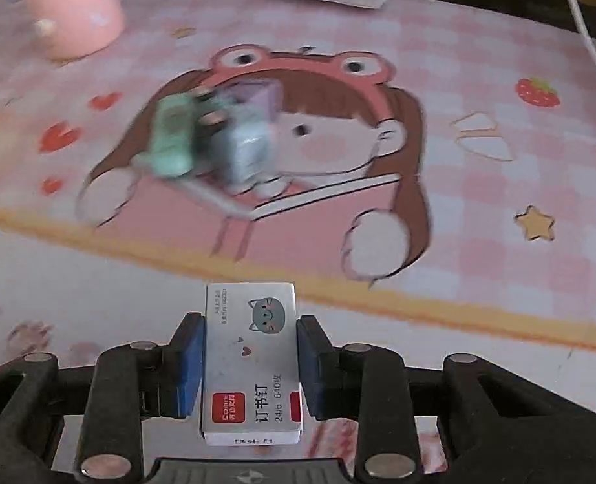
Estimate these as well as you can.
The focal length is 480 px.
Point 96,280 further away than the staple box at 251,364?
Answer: yes
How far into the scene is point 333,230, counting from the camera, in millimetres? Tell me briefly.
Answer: Seen from the camera, point 333,230 lies at a depth of 258 mm.
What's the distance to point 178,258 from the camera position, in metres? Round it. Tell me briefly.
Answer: Looking through the camera, point 178,258 is about 0.25 m away.
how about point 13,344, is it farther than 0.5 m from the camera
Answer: no
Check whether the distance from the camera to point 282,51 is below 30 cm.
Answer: no
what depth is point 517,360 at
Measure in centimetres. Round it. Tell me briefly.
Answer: From where the picture was taken, point 517,360 is about 21 cm away.
